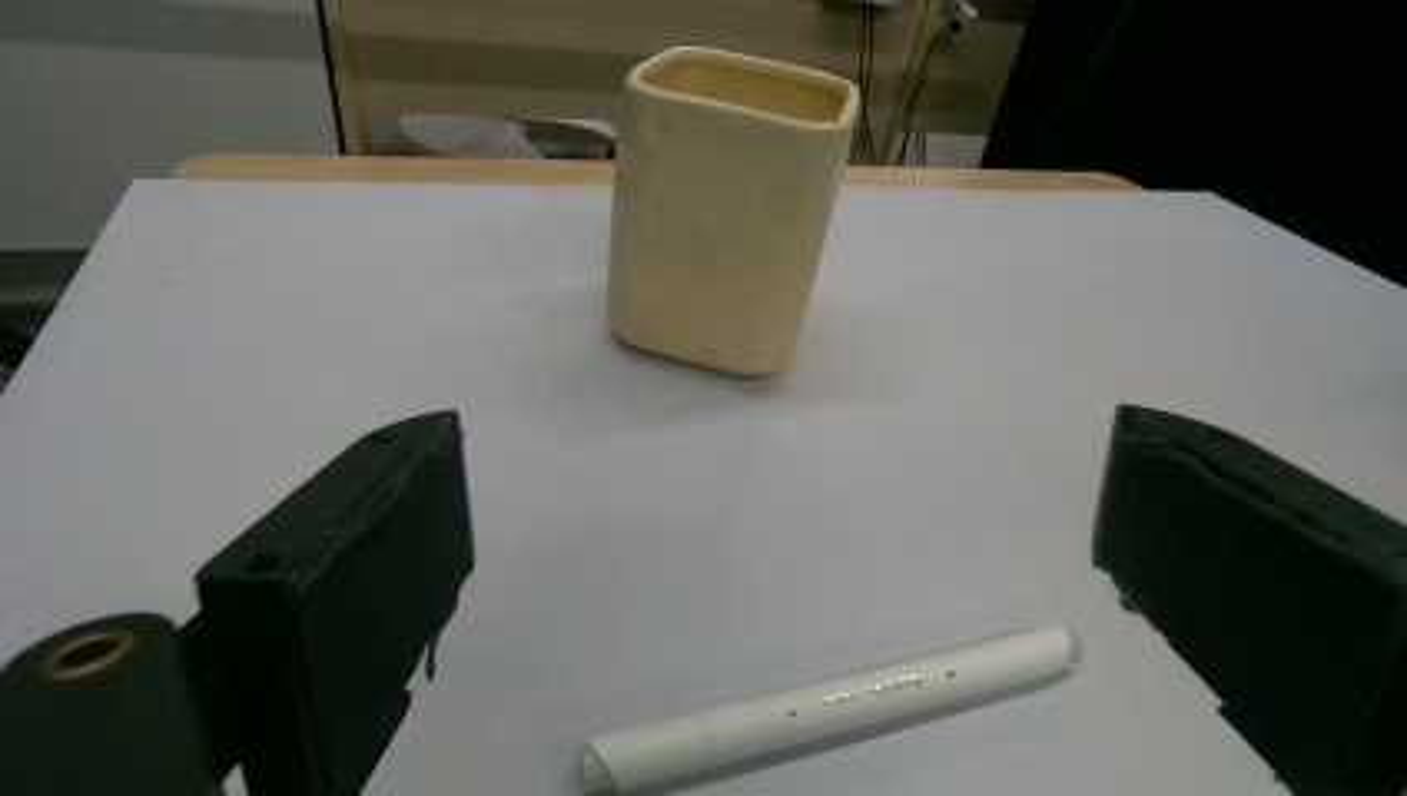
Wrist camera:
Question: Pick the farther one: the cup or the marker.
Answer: cup

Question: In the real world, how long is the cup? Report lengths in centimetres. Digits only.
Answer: 12.9

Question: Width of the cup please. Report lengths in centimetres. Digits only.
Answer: 7.8

